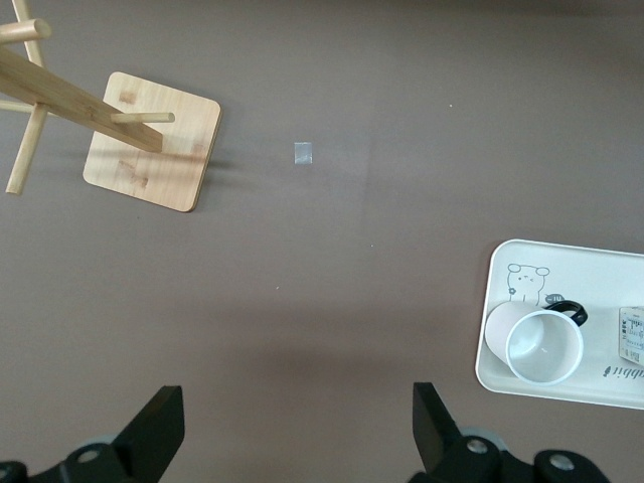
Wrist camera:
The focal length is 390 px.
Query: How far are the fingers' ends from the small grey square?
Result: I estimate 43.0 centimetres.
